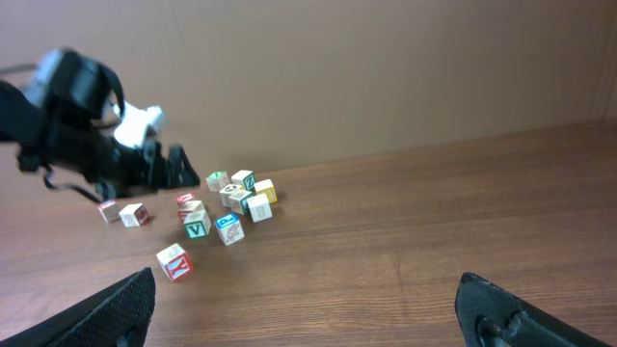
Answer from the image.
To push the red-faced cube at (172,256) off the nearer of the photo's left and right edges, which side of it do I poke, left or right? right
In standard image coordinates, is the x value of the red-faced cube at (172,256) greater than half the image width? no
